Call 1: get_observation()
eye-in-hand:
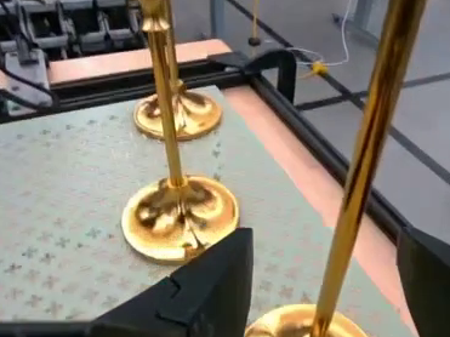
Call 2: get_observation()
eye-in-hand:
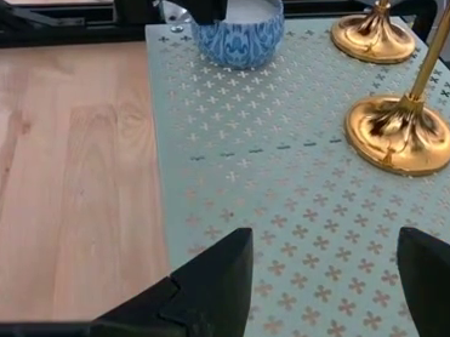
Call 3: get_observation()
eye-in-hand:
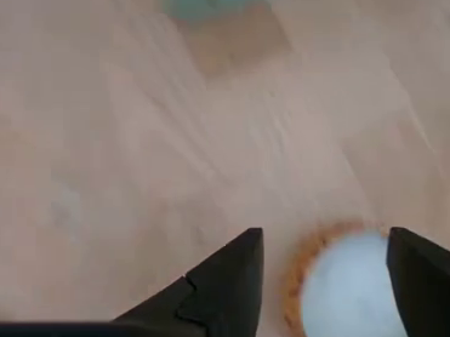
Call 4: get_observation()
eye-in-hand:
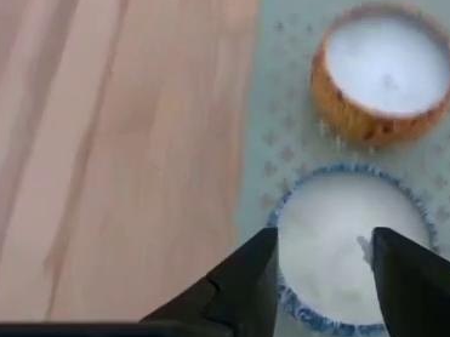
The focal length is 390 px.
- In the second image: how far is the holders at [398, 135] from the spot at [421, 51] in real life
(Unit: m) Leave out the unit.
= 0.124
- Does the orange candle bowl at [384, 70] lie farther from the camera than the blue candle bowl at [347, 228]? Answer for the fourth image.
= Yes.
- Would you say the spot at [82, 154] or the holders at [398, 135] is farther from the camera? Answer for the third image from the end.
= spot at [82, 154]
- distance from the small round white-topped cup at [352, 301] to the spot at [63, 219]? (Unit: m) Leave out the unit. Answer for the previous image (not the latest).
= 0.123
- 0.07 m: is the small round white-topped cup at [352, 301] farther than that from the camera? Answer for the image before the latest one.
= Yes.
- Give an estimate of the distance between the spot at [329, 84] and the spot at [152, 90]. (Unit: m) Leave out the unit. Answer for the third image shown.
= 0.087
